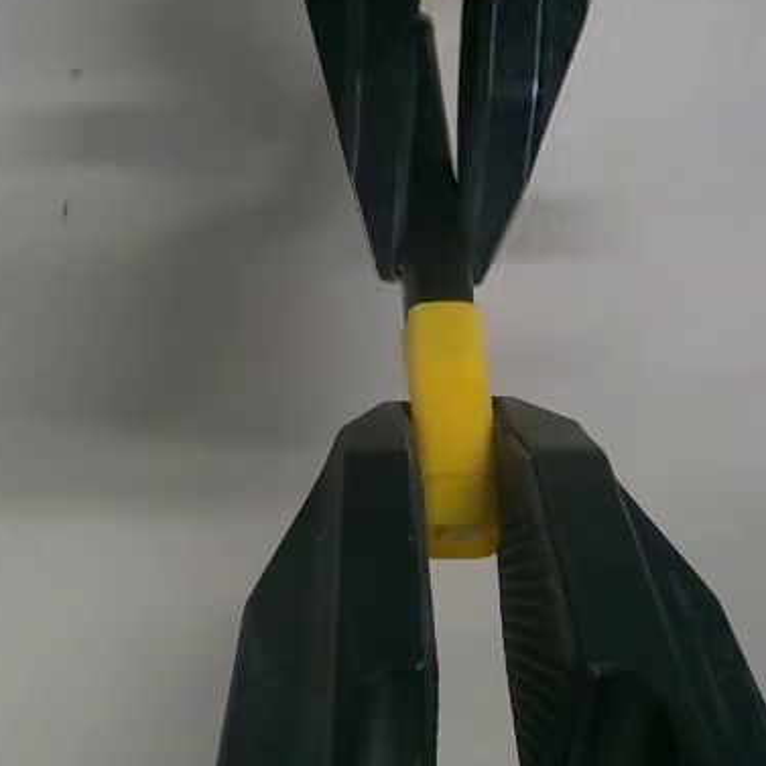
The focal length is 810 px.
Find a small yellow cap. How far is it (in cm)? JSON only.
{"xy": [450, 372], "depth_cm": 9.5}
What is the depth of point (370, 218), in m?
0.11
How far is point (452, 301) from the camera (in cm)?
10.2
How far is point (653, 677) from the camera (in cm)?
5.9
